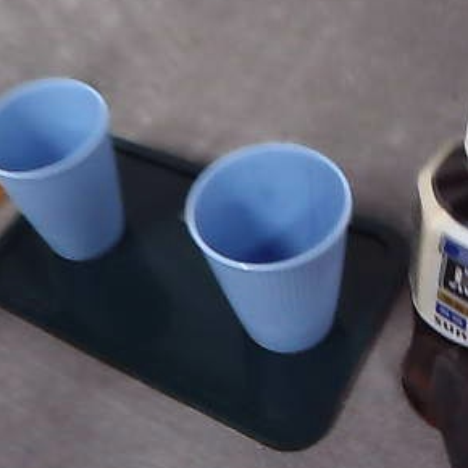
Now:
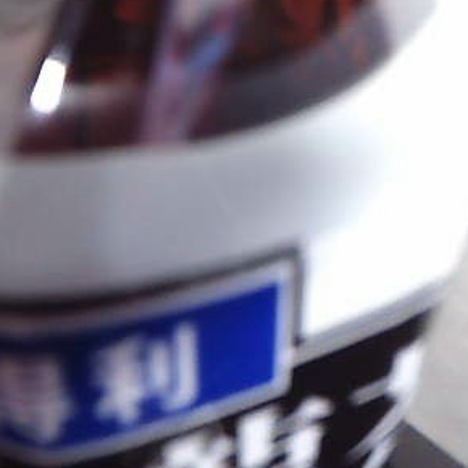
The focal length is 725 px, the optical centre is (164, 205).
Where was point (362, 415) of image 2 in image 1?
on the gripper
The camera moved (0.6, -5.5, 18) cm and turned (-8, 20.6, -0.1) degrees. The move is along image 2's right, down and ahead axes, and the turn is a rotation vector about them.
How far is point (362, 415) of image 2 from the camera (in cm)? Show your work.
In image 1: it moves with the camera, so can't triangulate
Depth ≈ 10.0 cm
